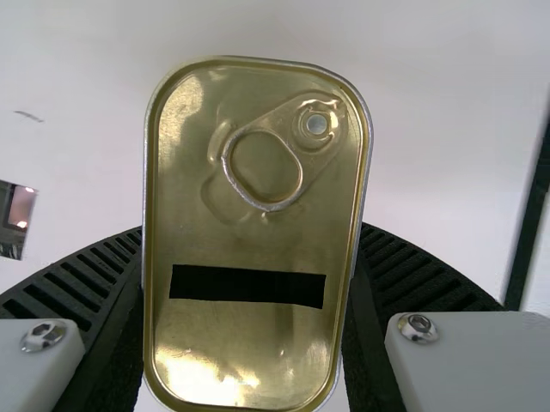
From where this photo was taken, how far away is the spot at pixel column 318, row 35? ~27 cm
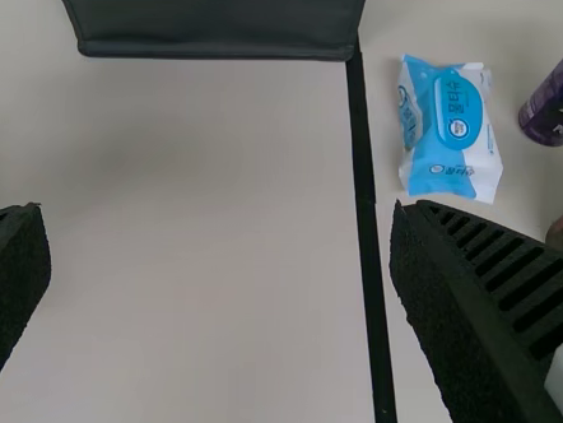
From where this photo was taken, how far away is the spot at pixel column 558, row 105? ~46 cm
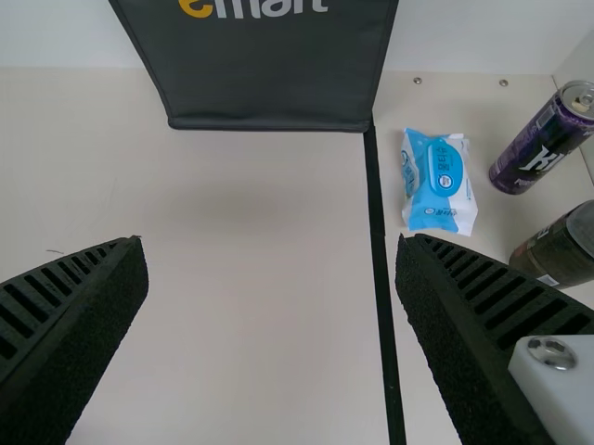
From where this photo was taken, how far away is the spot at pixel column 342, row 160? ~52 cm
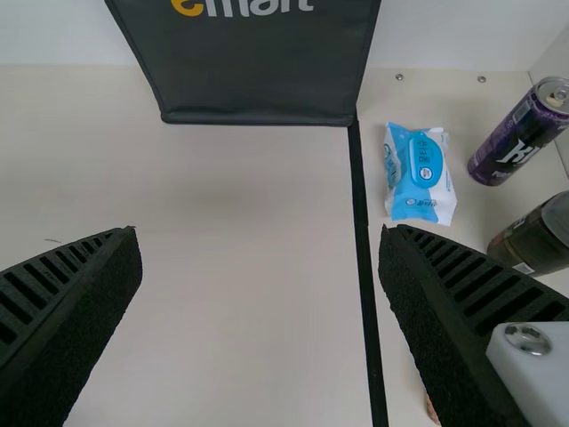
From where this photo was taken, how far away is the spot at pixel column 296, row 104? ~51 cm
